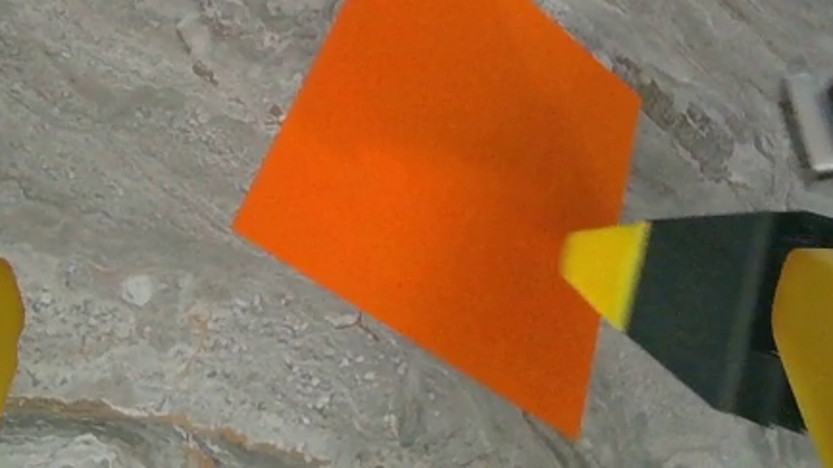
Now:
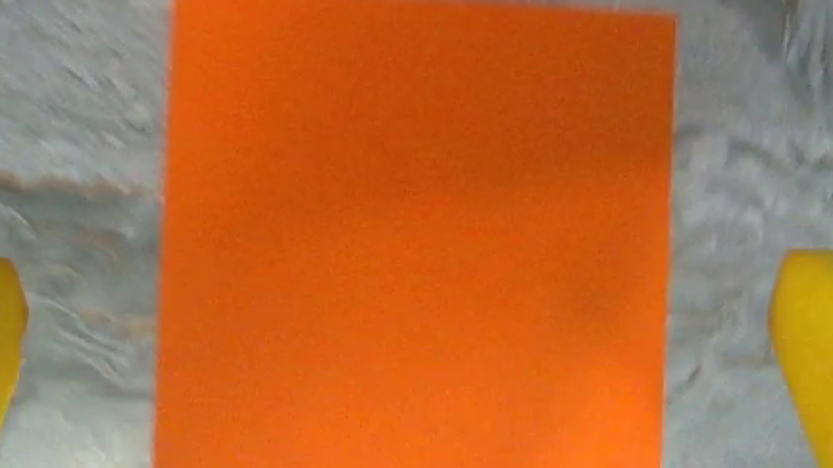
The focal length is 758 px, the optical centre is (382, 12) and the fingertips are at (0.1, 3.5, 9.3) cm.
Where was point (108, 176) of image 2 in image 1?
[298, 446]
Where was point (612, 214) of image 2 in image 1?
out of view
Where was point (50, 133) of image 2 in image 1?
[270, 408]
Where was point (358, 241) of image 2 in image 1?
out of view
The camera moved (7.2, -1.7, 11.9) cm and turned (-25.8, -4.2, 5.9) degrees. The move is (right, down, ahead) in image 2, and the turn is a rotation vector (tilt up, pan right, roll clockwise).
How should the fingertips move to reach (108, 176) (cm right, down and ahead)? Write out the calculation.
Same point in image 1: (298, 446)
Lens distortion: small
Without the rotation = (298, 446) rotated by (25.8, 4.2, -5.9) degrees = (385, 67)
Disparity in x = 385 - 108 = 277 px
Pixels from centre = 385 - 382 = 3 px
Depth = (focal length * move right - pixels from centre * move ahead) / disparity = (758 * 7.2 - 3 * 11.9) / 277 = (5457.6 - 35.7) / 277 = 5421.9 / 277 = 19.6 cm
Right of the camera = (x - centre x) * depth / focal length = (108 - 382) * 19.6 / 758 = -7.1 cm
Down from the camera = (y - centre y) * depth / focal length = (176 - 12) * 19.6 / 758 = 4.2 cm
From the fingertips = (right, down, depth) - fingertips = (-7.1, 4.2, 19.6) - (0.1, 3.5, 9.3) = (-7.2, 0.7, 10.3) cm
Between the fingers? no
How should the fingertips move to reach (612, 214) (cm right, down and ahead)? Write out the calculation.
Same point in image 1: out of view, so can't triangulate
Depth: about 27.9 cm
Right of the camera = (x - centre x) * depth / focal length = (612 - 382) * 27.9 / 758 = 8.5 cm
Down from the camera = (y - centre y) * depth / focal length = (214 - 12) * 27.9 / 758 = 7.4 cm
From the fingertips = (right, down, depth) - fingertips = (8.5, 7.4, 27.9) - (0.1, 3.5, 9.3) = (8.4, 3.9, 18.6) cm
Between the fingers? no
